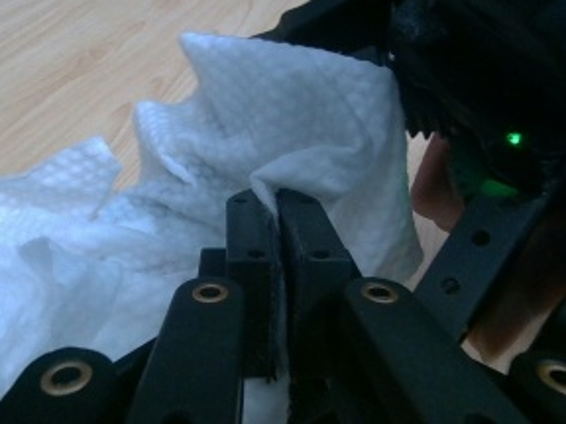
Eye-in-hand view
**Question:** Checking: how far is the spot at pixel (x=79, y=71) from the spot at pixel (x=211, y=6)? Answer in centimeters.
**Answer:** 14.3

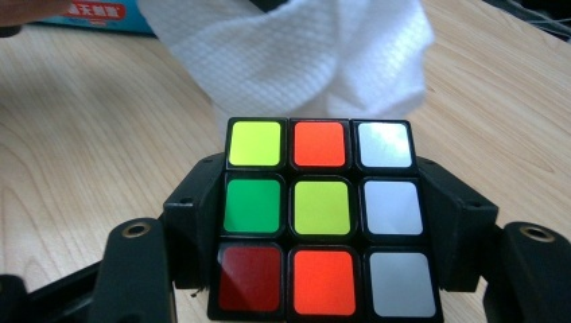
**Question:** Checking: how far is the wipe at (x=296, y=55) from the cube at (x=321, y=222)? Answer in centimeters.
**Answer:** 6.9

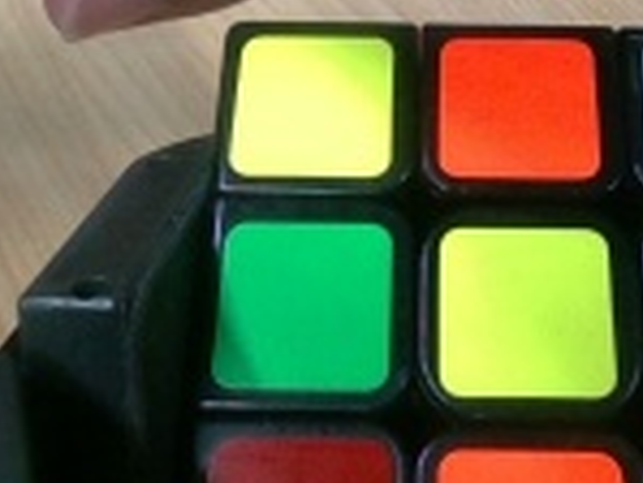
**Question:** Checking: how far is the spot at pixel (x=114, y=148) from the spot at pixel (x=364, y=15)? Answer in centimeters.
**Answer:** 6.7

